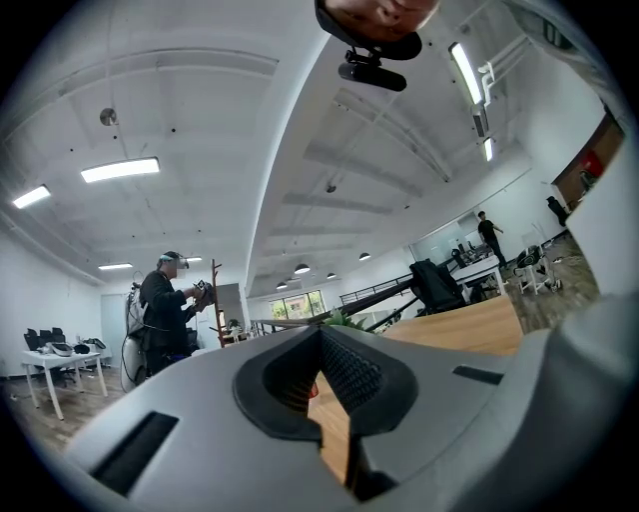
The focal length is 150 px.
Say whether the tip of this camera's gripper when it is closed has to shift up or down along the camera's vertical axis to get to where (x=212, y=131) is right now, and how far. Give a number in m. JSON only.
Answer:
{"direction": "up", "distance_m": 1.711}

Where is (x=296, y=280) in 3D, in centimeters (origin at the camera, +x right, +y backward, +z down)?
(-95.3, -620.1, 108.2)

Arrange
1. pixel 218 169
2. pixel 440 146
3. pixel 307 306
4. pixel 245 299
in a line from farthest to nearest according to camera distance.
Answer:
pixel 307 306, pixel 245 299, pixel 440 146, pixel 218 169

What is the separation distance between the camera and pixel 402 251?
5.776m

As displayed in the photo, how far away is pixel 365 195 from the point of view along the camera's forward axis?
3936 millimetres

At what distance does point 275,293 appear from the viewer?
579.4 cm

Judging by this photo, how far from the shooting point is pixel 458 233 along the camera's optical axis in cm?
447.8

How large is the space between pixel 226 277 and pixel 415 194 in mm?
6903

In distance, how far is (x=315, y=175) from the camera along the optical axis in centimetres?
282.8

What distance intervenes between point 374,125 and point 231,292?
5.524 metres

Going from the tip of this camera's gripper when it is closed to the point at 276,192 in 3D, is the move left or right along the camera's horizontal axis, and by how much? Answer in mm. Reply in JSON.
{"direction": "left", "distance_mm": 393}

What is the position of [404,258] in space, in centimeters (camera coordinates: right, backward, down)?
(349.2, -564.0, 15.7)

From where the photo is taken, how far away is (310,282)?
22.054 feet

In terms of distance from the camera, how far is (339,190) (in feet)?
11.375

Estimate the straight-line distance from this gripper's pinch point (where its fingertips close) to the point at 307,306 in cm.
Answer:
621.2

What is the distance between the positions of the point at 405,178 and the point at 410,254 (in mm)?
3219

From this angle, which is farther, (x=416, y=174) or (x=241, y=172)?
(x=416, y=174)

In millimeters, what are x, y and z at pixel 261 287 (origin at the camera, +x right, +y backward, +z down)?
(-2327, -5788, 1326)

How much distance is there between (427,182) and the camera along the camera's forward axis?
3.952 m

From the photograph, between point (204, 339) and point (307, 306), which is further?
point (307, 306)

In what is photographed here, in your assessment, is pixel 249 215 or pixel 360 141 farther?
pixel 249 215

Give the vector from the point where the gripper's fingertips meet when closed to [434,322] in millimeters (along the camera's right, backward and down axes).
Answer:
(661, -592, 339)

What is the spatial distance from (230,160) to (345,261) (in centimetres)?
570.8

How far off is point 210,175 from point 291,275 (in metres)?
4.913

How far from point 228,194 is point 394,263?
236.06 inches

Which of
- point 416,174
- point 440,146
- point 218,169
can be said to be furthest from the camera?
point 416,174

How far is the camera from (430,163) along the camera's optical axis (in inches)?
117.51
